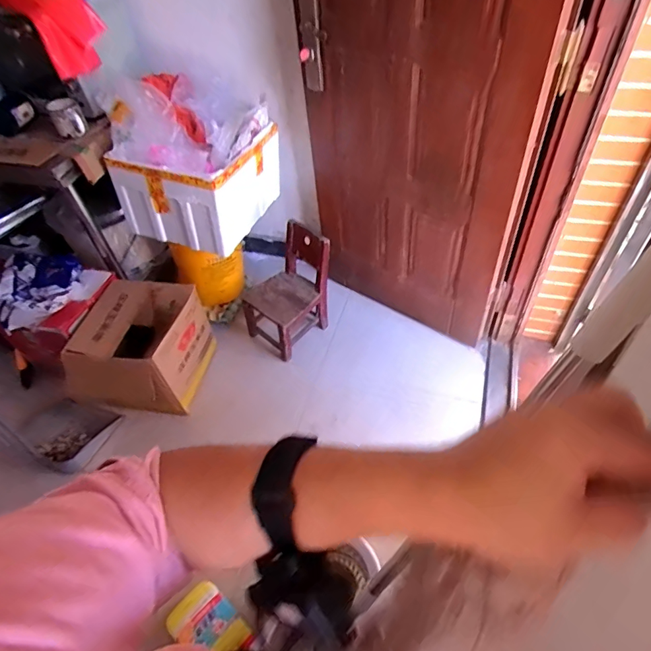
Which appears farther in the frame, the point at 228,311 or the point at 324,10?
the point at 228,311

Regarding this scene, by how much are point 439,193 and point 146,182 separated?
36.16 inches

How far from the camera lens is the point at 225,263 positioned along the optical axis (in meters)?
1.73

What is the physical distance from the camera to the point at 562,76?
100.7 cm

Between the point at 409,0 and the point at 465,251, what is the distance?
2.290 ft

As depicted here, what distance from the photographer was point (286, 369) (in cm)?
174.5

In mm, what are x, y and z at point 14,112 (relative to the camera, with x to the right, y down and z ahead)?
(-995, -682, 1410)

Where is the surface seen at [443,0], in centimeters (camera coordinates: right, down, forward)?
(27.4, -75.6, 102.4)

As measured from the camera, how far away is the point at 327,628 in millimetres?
246

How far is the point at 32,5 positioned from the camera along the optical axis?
4.355 ft

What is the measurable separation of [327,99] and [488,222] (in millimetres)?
646

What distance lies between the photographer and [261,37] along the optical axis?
1439 mm

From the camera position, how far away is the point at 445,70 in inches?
44.22

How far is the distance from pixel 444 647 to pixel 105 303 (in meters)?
1.49

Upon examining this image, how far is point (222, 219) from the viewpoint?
4.729 feet

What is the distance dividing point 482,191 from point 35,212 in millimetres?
1554

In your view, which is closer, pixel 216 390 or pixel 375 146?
pixel 375 146

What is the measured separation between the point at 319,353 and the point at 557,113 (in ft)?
3.64

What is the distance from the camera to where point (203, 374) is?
1.69 m

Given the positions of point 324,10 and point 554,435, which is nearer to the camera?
point 554,435

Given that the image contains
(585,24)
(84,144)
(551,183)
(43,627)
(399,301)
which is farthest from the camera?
(399,301)

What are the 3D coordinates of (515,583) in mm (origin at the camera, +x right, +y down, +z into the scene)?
(101, 137, 234)

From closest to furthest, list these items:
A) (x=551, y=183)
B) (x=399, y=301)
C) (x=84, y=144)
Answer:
(x=551, y=183) → (x=84, y=144) → (x=399, y=301)
